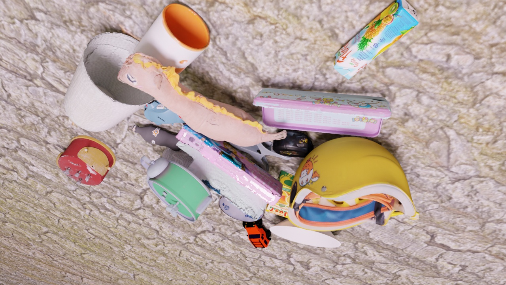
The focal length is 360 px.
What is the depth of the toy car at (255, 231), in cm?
97.4
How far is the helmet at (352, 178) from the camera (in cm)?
67.7
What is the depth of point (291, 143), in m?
0.669
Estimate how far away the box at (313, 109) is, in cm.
61.2
